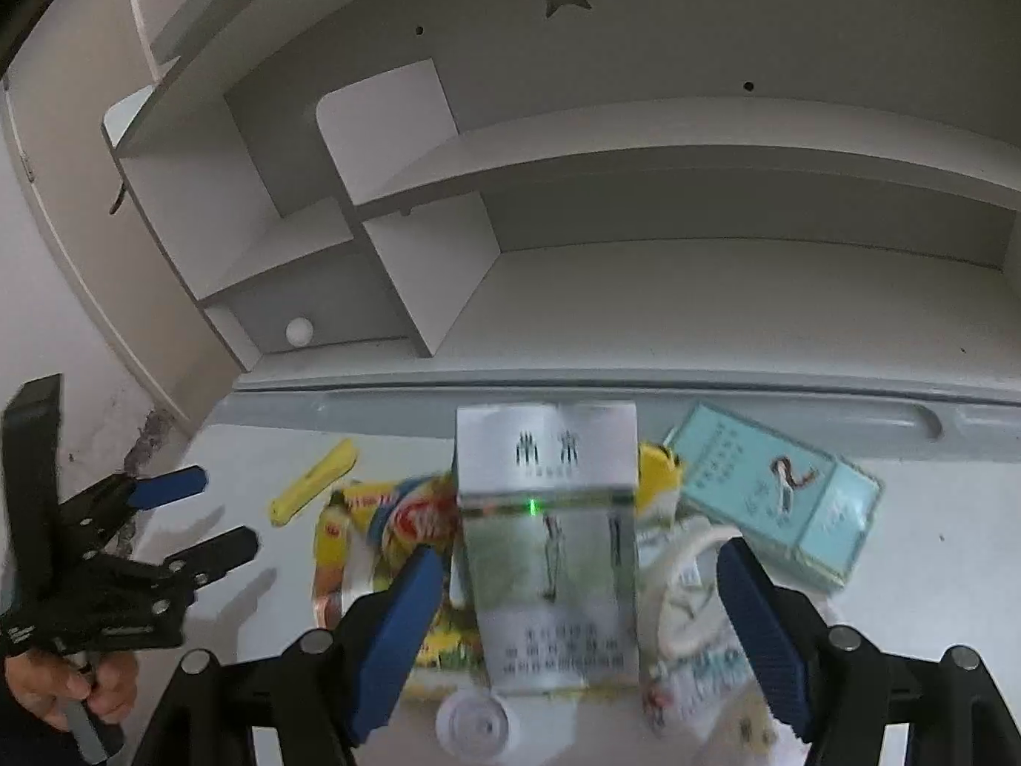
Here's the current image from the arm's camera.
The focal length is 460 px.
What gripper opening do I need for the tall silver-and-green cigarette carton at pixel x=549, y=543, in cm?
5.4 cm.
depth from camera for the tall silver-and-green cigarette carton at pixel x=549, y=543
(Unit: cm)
13.7 cm.
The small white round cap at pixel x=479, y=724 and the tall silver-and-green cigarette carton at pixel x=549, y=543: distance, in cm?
8.5 cm.
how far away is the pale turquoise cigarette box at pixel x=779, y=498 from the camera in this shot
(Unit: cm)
17.5 cm.
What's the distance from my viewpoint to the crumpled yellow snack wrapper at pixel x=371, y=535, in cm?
15.4 cm.
